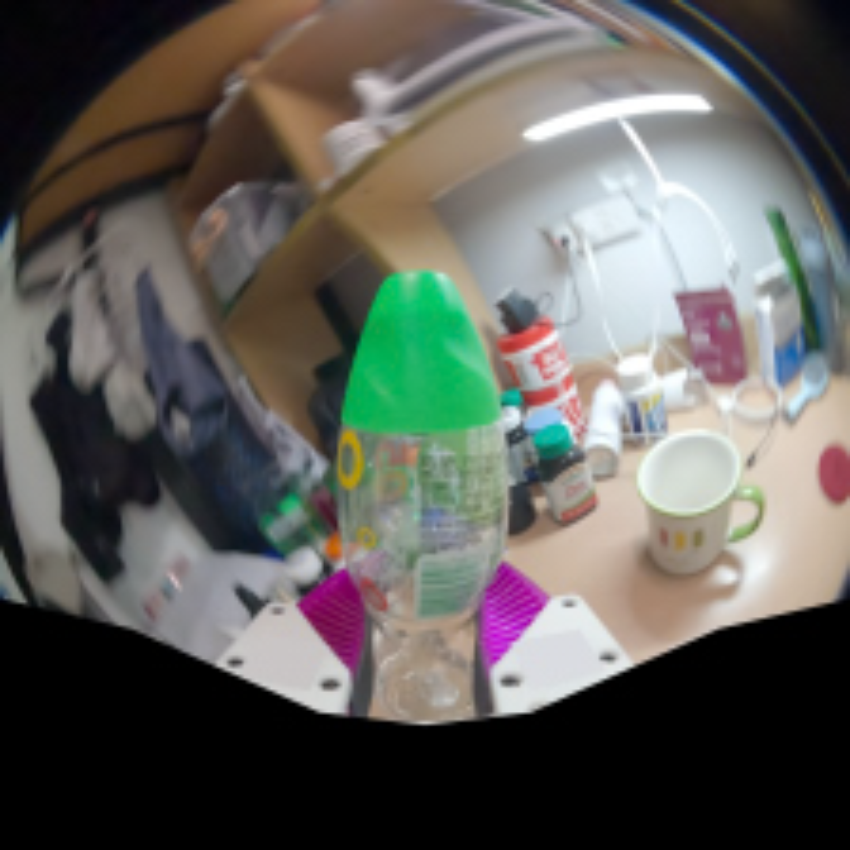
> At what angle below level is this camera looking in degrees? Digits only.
17
